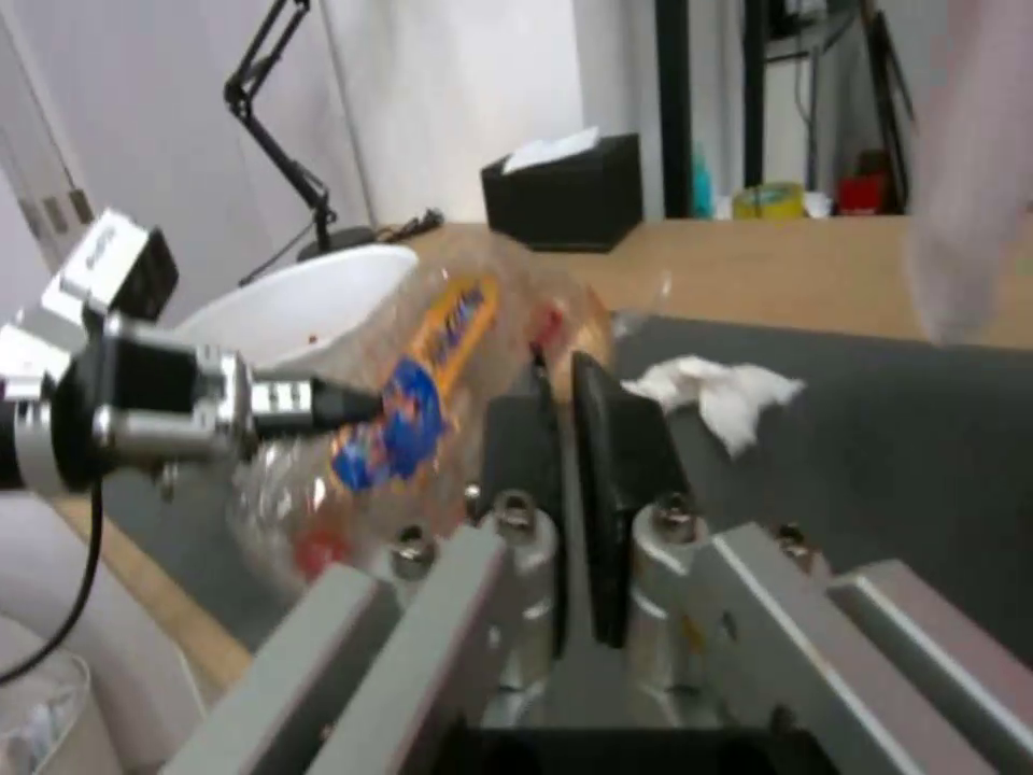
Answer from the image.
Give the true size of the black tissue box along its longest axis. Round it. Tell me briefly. About 0.23 m.
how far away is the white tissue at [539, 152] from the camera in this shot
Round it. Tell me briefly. 0.75 m.
